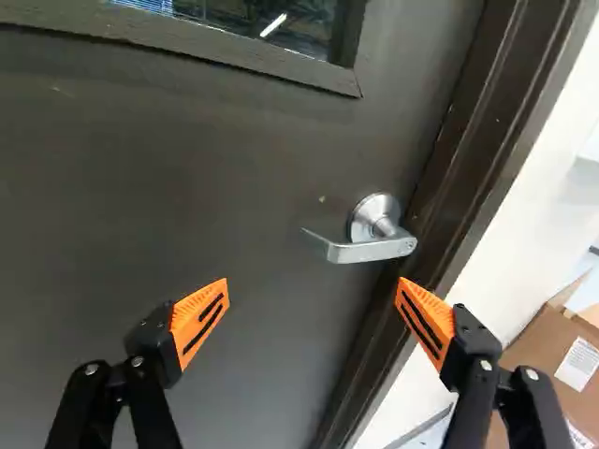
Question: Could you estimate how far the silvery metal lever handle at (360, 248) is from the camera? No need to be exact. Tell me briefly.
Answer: 245 mm.

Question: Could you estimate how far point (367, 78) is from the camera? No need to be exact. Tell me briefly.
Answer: 222 mm.

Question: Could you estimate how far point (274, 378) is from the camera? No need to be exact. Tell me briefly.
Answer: 424 mm.

